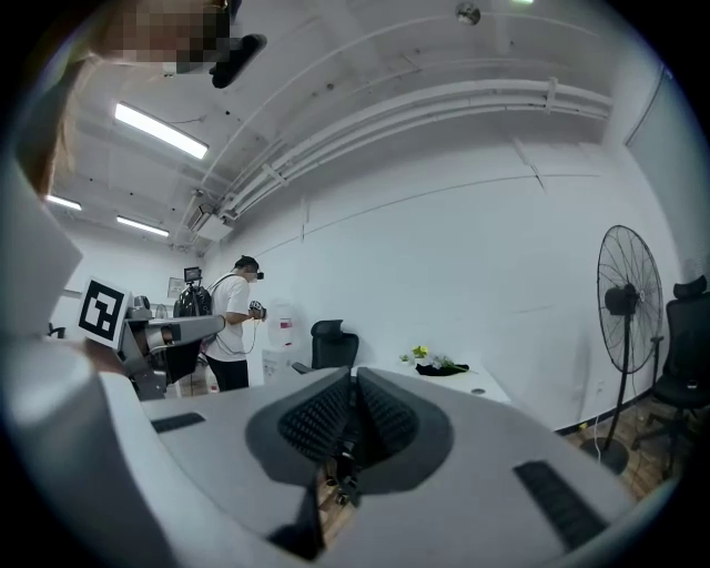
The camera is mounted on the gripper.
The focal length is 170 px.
* **depth reading for the surface at column 484, row 279:** 1.04 metres
* **real distance the surface at column 326, row 257 to the surface at column 301, row 267:** 0.37 metres
* **the surface at column 324, row 245 camera range:** 1.77 metres
* **the surface at column 301, row 267 compared to the surface at column 202, row 262, nearer:** the surface at column 301, row 267
* **farther from viewpoint the surface at column 381, row 282 vs the surface at column 326, row 257:** the surface at column 326, row 257
* **depth to the surface at column 510, row 296:** 0.92 metres
